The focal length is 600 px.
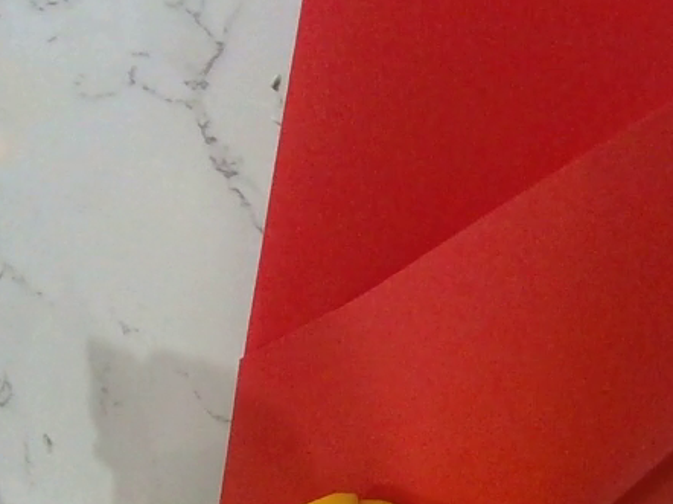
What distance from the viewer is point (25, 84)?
0.478 feet

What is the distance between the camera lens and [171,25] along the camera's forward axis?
4.31 inches

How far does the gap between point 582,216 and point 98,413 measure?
12.0 centimetres

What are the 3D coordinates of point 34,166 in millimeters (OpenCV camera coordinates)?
(-72, -20, 147)

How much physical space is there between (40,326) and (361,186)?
110 mm

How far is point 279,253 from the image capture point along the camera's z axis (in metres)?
0.096

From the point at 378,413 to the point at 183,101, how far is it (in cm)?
6.5

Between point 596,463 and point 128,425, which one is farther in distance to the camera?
point 128,425

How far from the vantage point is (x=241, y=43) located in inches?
3.90

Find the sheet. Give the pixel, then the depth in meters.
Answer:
[524,277], 0.068 meters

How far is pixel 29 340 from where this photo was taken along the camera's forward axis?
159 millimetres

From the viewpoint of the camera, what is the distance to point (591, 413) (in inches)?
2.53

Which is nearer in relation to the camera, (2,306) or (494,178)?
(494,178)

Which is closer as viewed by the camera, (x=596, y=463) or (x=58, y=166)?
(x=596, y=463)

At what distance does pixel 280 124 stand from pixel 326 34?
0.051 feet

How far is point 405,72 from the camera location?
0.077m

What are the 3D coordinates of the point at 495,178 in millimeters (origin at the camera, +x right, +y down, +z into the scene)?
(19, -8, 70)

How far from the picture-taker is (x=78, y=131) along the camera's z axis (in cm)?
13.3
